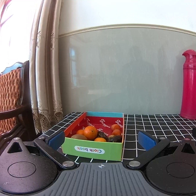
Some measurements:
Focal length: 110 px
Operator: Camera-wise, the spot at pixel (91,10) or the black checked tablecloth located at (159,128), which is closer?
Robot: The black checked tablecloth located at (159,128)
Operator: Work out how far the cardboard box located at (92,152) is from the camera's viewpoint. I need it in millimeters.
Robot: Around 261 mm
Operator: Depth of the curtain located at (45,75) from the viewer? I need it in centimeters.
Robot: Around 64.9 cm
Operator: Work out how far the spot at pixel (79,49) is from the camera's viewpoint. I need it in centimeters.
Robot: Around 69.3 cm
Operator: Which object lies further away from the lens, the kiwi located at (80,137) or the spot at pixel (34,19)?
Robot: The spot at pixel (34,19)
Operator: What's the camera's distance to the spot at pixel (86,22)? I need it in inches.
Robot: Around 25.8 in
